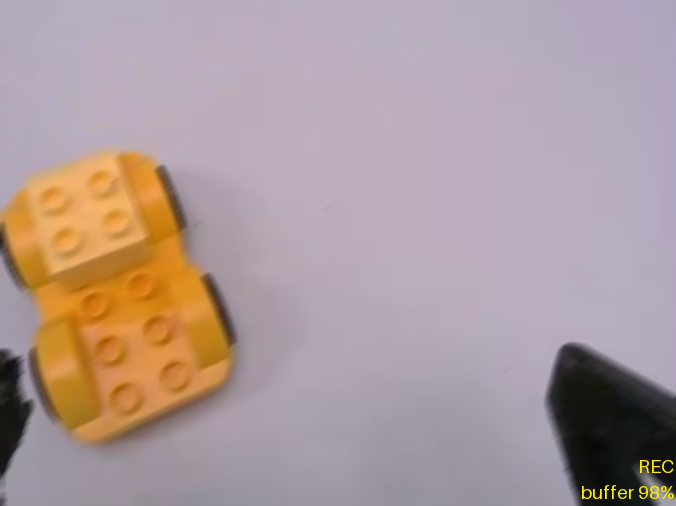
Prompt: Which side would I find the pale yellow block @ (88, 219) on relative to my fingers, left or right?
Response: Left

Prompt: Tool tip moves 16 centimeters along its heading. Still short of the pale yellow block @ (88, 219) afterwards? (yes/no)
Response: No

